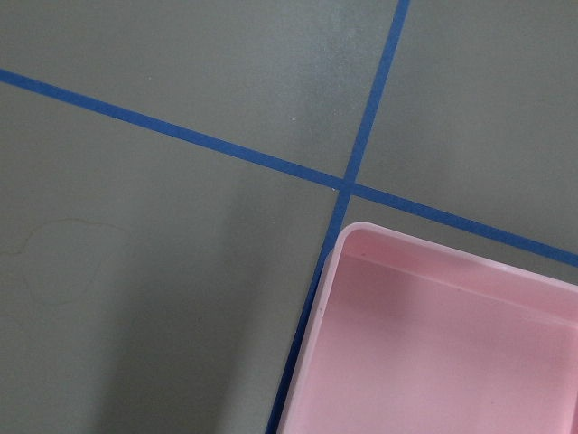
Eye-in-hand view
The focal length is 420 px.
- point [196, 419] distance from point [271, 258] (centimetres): 13.4
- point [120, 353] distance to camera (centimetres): 32.1
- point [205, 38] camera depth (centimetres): 35.7
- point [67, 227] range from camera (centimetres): 33.2
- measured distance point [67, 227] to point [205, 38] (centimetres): 19.3
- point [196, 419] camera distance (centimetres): 31.7
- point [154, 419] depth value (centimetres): 31.6
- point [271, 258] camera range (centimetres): 33.5
